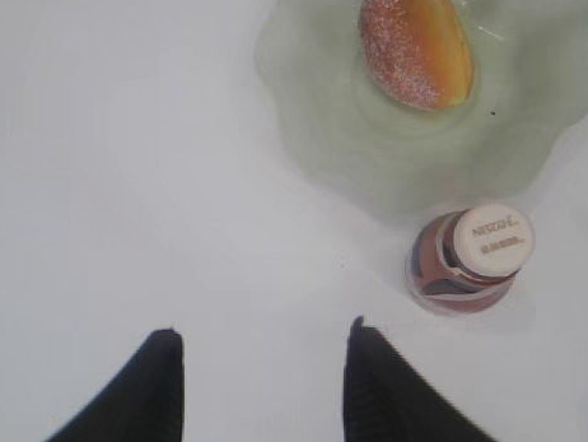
Input: Give me the range from the camera to pixel column 407, row 92. Answer in cm. A rough figure will do.
Output: It's roughly 43 cm from the lens.
Input: Tell me which of pixel column 545, row 322 and pixel column 60, row 31 is more distant from the lens.
Output: Pixel column 60, row 31 is farther.
Input: What's the distance to pixel column 410, row 301 from the camera position? Answer in cm. A rough figure will do.
Output: 44 cm.
Input: distance from pixel column 545, row 322 to pixel column 288, row 352? Answer in cm. A rough figure will do.
Output: Approximately 17 cm.
Input: How far away from the viewer does pixel column 559, row 269 sit? Answer in cm. A rough figure will do.
Output: I'd estimate 43 cm.
Input: I want to know how far pixel column 59, row 173 is from the camera. Answer in cm. A rough figure will do.
Output: The camera is 48 cm from pixel column 59, row 173.
Input: Find the distance between pixel column 288, row 352 and the camera. Answer in cm. A rough figure will do.
Output: 44 cm from the camera.
